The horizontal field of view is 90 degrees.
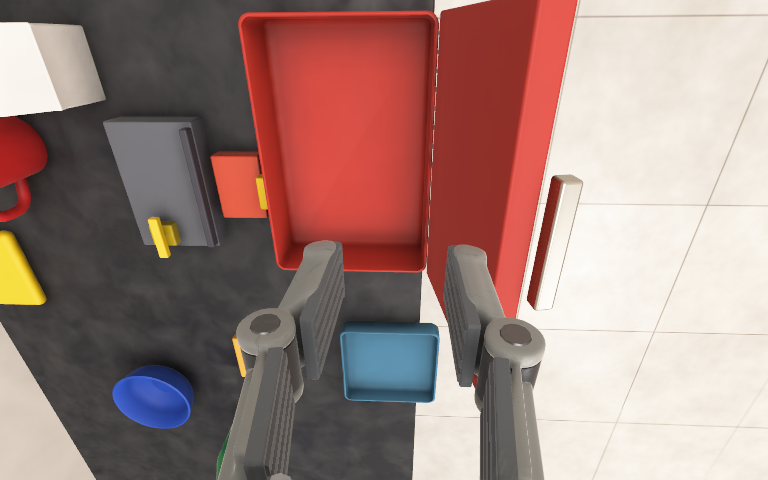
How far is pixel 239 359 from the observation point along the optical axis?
54.6 centimetres

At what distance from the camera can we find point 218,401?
0.61m

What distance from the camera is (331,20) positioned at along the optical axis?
1.153 feet

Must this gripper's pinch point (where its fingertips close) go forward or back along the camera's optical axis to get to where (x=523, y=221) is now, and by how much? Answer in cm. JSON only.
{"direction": "forward", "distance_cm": 7.2}

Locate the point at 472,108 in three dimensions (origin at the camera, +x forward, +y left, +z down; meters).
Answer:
(0.241, -0.055, -0.082)

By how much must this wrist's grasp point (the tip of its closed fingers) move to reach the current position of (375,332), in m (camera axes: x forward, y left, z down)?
(0.362, 0.014, 0.101)

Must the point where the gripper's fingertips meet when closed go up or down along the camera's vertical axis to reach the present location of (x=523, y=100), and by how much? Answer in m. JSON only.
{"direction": "up", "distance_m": 0.083}

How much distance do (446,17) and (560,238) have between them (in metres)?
0.19

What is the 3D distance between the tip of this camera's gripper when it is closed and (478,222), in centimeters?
12.6

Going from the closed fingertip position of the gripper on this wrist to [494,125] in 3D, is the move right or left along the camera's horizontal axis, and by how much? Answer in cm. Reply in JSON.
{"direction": "right", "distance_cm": 5.7}

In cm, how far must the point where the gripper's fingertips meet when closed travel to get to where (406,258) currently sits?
29.6

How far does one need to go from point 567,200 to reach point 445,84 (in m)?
0.15

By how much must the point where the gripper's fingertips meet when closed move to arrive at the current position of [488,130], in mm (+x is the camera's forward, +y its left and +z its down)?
(84, -56, -81)

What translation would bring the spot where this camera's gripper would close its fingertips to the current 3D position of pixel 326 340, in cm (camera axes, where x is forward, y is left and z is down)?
(-1.1, 2.2, 1.4)

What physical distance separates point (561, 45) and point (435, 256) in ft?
0.73

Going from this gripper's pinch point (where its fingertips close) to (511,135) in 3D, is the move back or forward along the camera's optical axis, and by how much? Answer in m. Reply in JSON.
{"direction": "forward", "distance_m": 0.056}

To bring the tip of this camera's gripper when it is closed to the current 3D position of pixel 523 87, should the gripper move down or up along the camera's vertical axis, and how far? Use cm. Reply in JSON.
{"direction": "up", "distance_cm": 8.8}

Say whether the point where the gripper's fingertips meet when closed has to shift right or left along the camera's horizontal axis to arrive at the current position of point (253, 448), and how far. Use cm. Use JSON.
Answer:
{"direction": "left", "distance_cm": 2.8}

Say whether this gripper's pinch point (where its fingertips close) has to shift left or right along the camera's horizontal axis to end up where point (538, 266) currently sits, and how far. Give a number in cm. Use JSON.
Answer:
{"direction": "right", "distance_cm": 8.4}

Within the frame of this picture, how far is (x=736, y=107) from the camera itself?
3.406 feet
